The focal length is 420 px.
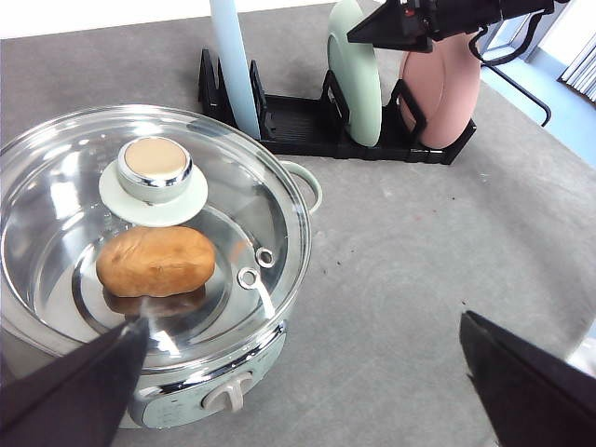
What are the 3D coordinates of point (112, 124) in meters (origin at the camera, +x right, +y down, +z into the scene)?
(-0.172, -0.086, 0.369)

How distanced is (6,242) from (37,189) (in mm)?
53

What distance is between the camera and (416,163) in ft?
2.278

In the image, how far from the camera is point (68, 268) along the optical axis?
377 millimetres

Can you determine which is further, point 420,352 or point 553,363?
point 420,352

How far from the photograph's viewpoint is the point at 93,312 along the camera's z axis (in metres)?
0.366

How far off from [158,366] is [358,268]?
308 millimetres

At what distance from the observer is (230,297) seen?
0.418m

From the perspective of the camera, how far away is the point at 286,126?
649 mm

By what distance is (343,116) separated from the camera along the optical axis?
2.009 ft

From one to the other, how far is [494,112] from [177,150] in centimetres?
77.3

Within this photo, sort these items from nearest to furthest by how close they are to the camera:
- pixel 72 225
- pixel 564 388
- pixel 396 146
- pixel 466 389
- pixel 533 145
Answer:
pixel 564 388, pixel 72 225, pixel 466 389, pixel 396 146, pixel 533 145

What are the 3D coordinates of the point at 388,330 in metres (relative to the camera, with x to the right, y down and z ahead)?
(0.089, 0.122, 0.480)

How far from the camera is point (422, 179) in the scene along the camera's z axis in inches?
26.47

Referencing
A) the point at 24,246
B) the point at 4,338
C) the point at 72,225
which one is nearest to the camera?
the point at 4,338

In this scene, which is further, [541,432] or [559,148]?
[559,148]

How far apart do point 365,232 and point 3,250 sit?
1.299 ft

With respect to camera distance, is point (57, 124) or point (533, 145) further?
point (533, 145)

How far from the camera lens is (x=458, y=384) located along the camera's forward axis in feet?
1.515

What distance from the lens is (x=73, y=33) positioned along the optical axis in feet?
2.151

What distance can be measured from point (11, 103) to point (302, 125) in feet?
1.264

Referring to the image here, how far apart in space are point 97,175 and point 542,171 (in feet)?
2.434

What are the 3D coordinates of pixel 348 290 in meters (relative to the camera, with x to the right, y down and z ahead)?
(0.046, 0.080, 0.499)
